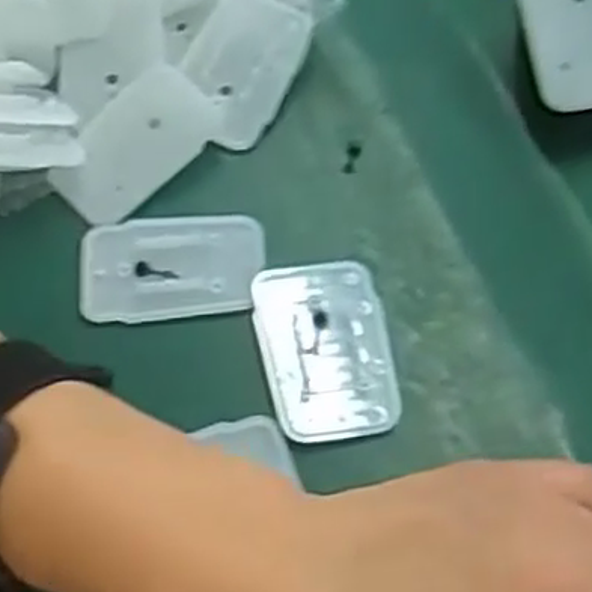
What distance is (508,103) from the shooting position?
0.425 metres

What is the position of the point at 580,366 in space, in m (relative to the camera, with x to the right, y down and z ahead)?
(0.100, 0.025, 0.372)

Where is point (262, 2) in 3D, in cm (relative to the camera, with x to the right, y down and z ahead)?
(-1.4, -12.2, 43.7)

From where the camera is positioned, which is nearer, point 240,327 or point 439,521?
point 439,521

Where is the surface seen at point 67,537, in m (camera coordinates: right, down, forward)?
(-0.054, 0.057, 0.242)

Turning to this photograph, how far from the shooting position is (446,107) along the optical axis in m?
0.428

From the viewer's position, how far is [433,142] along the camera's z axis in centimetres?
42.1

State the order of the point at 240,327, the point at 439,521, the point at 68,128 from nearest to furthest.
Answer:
the point at 439,521, the point at 240,327, the point at 68,128

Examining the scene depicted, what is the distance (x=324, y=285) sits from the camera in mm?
386

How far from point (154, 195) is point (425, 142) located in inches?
4.35

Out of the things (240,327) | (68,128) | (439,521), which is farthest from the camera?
(68,128)

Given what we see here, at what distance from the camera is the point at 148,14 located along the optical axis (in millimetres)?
445

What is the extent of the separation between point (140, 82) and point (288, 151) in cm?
6.7

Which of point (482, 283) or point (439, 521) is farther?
point (482, 283)

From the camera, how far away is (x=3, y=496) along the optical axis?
24.6 cm

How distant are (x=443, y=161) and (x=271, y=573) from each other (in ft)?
0.737

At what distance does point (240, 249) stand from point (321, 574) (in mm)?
183

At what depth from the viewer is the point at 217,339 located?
380 mm

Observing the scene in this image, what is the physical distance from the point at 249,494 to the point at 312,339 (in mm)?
132

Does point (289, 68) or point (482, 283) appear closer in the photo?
point (482, 283)

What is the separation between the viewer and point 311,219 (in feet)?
1.314

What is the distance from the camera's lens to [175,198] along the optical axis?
411 mm

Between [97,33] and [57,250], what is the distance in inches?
4.02
